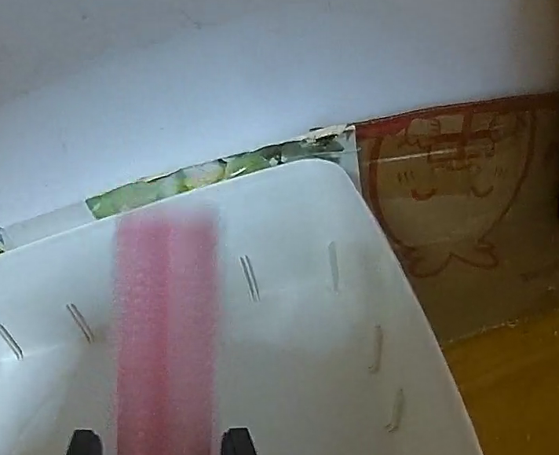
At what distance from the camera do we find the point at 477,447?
0.417 ft

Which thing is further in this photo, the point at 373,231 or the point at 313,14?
the point at 313,14

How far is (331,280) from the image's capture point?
307 mm

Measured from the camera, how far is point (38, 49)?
210 mm

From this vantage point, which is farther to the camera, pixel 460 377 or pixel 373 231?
pixel 460 377

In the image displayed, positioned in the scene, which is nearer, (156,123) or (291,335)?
(156,123)

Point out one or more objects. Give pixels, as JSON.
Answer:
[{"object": "pink rollers", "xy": [165, 369]}]

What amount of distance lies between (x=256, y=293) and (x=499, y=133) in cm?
19.5

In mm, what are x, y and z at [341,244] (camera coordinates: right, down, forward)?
(35, 9, 277)

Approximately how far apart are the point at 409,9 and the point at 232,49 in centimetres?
9.9

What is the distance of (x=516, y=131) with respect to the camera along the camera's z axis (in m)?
0.296

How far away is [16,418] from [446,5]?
0.368 metres

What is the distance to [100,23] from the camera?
0.698 ft

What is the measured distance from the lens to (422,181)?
0.304 m

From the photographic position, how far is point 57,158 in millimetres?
245

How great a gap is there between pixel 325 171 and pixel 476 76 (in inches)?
4.56

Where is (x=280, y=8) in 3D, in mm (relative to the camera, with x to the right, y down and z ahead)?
(6, -111, 229)

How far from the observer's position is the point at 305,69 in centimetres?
25.0
